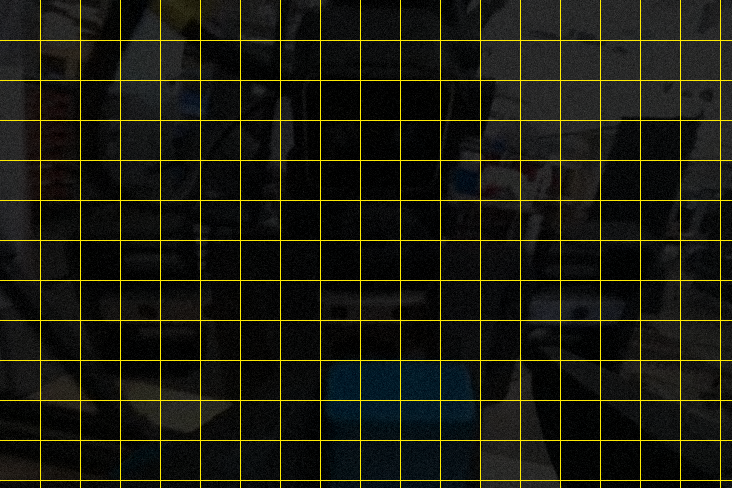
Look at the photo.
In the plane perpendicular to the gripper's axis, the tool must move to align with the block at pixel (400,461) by 0.6 cm left and 0.3 cm down.
